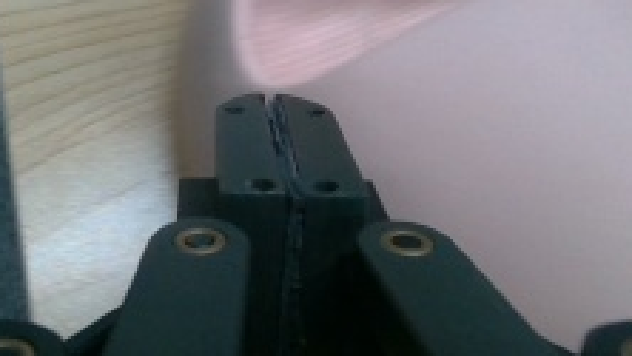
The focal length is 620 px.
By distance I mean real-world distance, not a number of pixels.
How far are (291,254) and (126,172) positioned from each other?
74 millimetres

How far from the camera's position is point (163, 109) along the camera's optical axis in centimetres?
15.2

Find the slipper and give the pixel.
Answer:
(536,126)

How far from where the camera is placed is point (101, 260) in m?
0.14

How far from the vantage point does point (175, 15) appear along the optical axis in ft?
0.53

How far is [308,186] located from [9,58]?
0.330ft

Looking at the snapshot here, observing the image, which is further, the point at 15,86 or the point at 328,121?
the point at 15,86

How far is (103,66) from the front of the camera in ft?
0.49

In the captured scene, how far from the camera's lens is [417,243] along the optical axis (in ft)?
0.27

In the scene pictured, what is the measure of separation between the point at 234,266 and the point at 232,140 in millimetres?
29

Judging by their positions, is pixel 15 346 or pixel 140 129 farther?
pixel 140 129

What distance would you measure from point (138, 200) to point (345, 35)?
0.07 meters

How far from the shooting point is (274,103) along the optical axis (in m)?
0.12

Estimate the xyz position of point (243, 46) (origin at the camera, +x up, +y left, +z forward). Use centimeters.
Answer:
(2.6, 1.5, 12.2)

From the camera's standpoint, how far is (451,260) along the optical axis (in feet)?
0.25

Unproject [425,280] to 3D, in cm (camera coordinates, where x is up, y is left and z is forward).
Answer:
(-1.1, -1.2, 7.2)

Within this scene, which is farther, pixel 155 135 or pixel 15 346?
pixel 155 135

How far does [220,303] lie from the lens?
66mm
